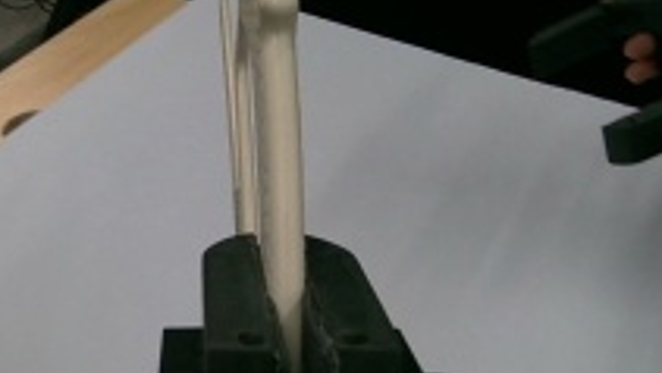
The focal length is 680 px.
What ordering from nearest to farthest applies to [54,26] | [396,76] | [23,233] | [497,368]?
[497,368], [23,233], [396,76], [54,26]

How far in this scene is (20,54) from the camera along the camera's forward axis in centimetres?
165.2

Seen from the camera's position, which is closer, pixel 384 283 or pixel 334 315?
pixel 334 315

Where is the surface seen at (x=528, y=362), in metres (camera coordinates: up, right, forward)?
(-0.099, 0.108, 0.399)

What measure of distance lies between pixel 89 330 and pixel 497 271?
25.4 centimetres

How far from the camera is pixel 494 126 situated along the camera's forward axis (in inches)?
21.96

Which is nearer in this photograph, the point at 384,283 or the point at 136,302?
the point at 136,302

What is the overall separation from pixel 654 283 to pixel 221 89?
33.9 cm

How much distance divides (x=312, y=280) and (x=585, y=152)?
48.7cm

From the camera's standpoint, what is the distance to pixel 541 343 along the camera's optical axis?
16.12 inches

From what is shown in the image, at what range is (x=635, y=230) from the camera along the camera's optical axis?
486mm

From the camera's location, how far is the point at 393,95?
1.900ft

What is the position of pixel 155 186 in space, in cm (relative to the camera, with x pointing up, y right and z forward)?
(0.0, -12.5, 47.6)

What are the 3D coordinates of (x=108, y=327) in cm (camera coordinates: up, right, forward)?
(-8.3, -13.1, 38.2)

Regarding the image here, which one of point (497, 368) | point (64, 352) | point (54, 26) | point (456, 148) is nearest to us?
point (64, 352)

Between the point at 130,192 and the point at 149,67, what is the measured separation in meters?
0.159

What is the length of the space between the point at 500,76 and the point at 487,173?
12.7cm

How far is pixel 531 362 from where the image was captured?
0.399 meters

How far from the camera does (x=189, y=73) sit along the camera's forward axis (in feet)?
1.907

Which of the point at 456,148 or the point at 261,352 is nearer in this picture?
the point at 261,352

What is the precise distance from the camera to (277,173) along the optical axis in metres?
0.089

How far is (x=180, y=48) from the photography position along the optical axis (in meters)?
0.610

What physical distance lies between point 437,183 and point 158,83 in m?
0.243
